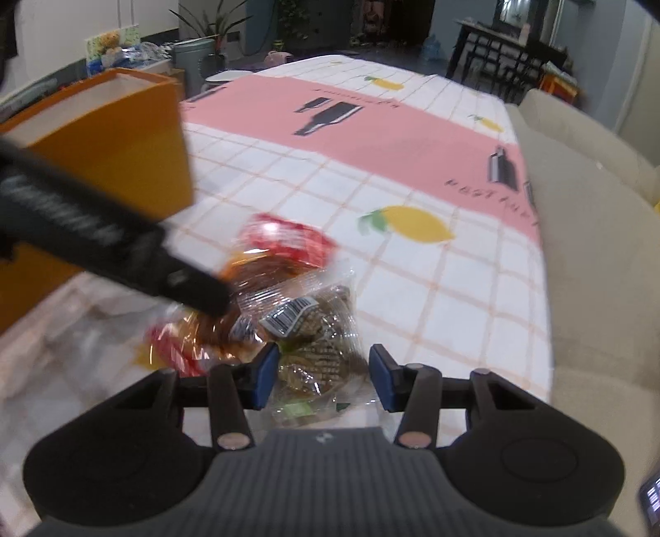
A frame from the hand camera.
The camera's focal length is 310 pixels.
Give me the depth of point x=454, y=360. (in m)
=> 0.177
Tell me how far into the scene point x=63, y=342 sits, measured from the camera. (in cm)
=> 15.6
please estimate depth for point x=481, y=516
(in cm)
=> 3.4
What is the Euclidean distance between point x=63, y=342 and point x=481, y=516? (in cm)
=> 24.2
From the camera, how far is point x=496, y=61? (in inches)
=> 96.5
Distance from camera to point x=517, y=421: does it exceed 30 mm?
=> yes
